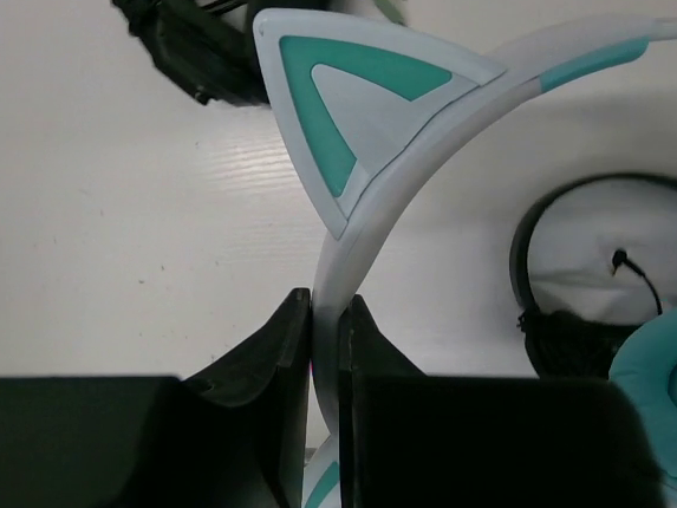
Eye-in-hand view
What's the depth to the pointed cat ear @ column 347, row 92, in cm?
10.4 cm
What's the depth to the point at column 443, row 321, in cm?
36.3 cm
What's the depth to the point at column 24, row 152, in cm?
40.6 cm
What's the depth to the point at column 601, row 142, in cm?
31.3 cm
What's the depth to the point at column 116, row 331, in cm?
42.6 cm
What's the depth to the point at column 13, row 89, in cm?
39.5 cm
